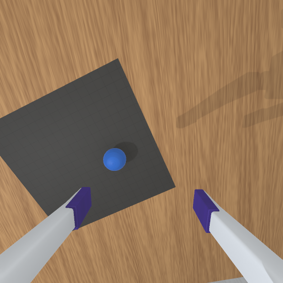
For the fingertips to be even with the ball near (114, 159), the arm must advance 0.11 m.
The left/right displacement of the ball near (114, 159) relative to the tool tip is 0.05 m to the left.
